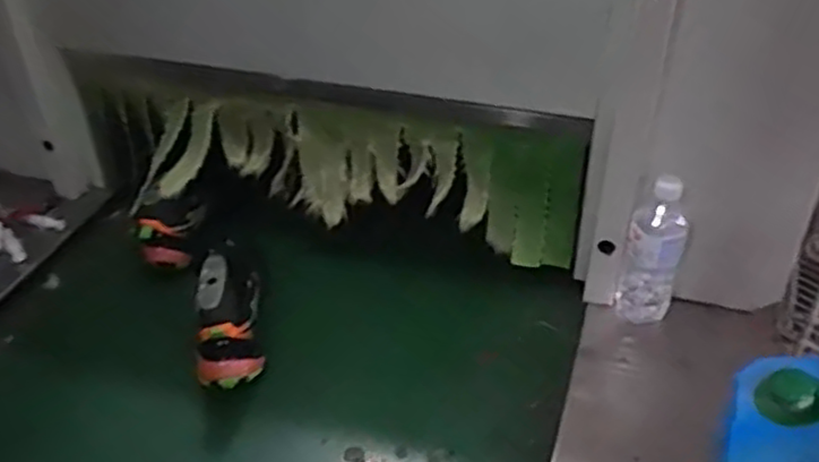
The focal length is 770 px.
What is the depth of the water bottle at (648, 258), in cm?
96.3
